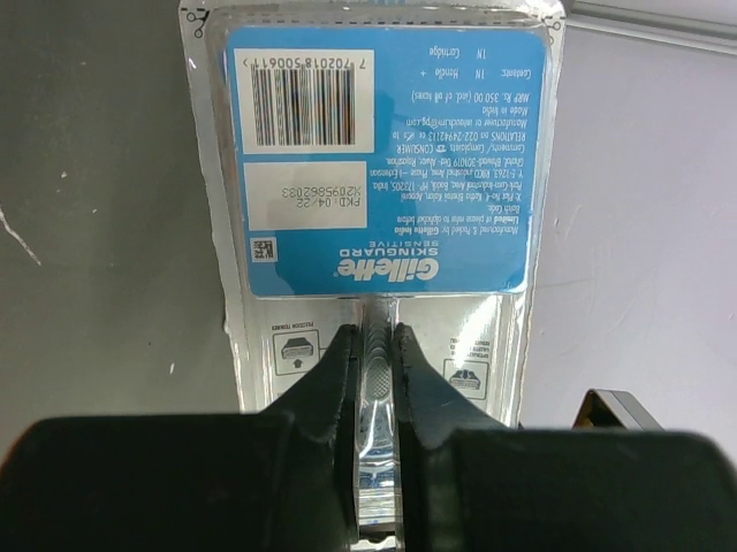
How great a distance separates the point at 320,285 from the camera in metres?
0.12

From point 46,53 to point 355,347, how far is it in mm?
158

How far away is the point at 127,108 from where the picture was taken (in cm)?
19.6

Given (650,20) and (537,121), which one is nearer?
(537,121)

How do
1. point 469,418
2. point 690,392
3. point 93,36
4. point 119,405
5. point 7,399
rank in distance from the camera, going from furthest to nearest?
point 690,392 → point 119,405 → point 7,399 → point 93,36 → point 469,418

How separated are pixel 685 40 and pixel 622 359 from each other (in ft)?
1.64

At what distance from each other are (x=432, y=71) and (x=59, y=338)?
0.21 m

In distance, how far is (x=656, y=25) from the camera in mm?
694

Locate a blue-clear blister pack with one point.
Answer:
(380, 173)

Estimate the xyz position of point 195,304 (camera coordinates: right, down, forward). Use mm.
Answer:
(-112, 17, 280)

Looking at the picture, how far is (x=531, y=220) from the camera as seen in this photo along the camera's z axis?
12.4 centimetres

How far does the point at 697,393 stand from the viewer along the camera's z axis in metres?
0.67

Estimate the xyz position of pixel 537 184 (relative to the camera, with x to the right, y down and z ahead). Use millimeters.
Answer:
(44, -25, 121)

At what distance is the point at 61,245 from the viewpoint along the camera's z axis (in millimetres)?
196

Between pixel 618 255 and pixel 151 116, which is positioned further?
pixel 618 255

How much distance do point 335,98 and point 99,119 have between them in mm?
135

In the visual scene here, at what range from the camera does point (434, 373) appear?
0.326 ft

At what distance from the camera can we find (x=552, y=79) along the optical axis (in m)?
0.11
